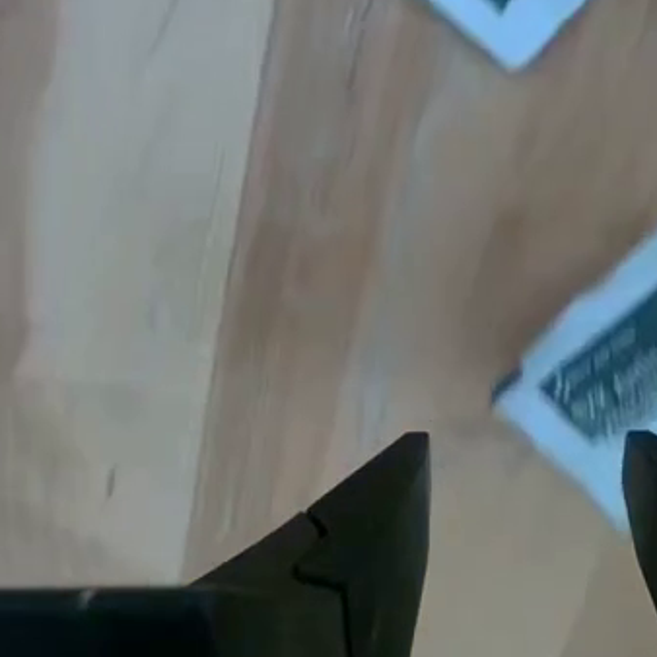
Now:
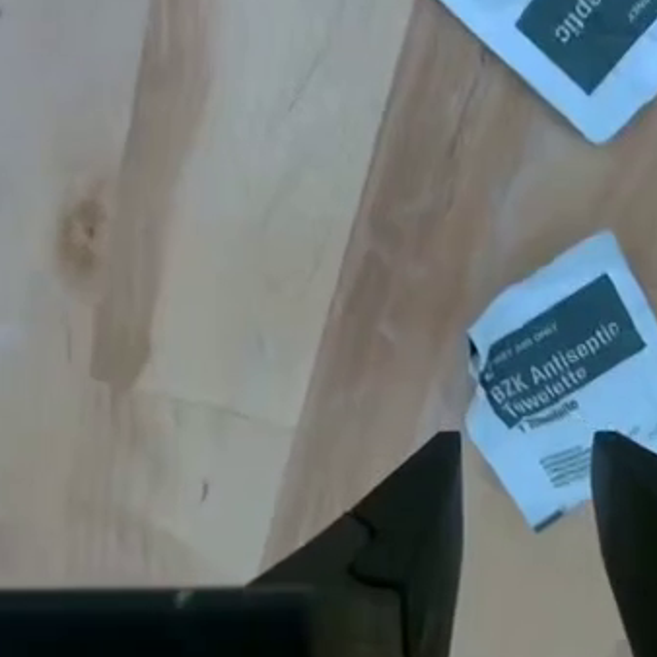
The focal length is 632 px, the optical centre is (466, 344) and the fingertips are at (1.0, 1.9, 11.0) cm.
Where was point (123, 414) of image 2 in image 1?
[7, 404]
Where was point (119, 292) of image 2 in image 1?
out of view
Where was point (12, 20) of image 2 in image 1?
out of view
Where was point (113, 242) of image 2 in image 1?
out of view
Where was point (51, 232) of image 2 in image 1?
out of view
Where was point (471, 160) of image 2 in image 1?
[372, 96]
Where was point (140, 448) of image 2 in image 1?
[31, 440]
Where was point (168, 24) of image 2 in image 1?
out of view
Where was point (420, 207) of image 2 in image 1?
[319, 155]
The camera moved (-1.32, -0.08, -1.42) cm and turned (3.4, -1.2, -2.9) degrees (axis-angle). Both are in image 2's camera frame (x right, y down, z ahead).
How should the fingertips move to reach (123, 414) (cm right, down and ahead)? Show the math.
In image 1: (7, 404)
Lens distortion: small
Corrected for the turn = (7, 404) rotated by (-3.4, 1.2, 2.9) degrees = (21, 418)
Parallax in x = 21 - 123 = -102 px
Pixels from centre = 21 - 466 = -445 px
Depth = (focal length * move right - pixels from centre * move ahead) / parallax = (632 * (-1.32) - (-445) * (-1.42)) / (-102) = (-834.24 - 631.9) / (-102) = -1466.14 / (-102) = 14.4 cm
Right of the camera = (x - centre x) * depth / focal length = (123 - 466) * 14.4 / 632 = -7.8 cm
Down from the camera = (y - centre y) * depth / focal length = (414 - 344) * 14.4 / 632 = 1.6 cm
Offset = (right, down, depth) - fingertips = (-7.8, 1.6, 14.4) - (1.0, 1.9, 11.0) = (-8.8, -0.3, 3.4) cm
Would the fingertips close on that exact spot? no
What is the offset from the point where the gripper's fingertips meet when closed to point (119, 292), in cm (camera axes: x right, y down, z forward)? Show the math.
In image 1: out of view, so can't triangulate
Estimated depth ≈ 13.3 cm
Right of the camera = (x - centre x) * depth / focal length = (119 - 466) * 13.3 / 632 = -7.3 cm
Down from the camera = (y - centre y) * depth / focal length = (292 - 344) * 13.3 / 632 = -1.1 cm
Offset = (right, down, depth) - fingertips = (-7.3, -1.1, 13.3) - (1.0, 1.9, 11.0) = (-8.3, -3.0, 2.3) cm
Would the fingertips close on that exact spot? no
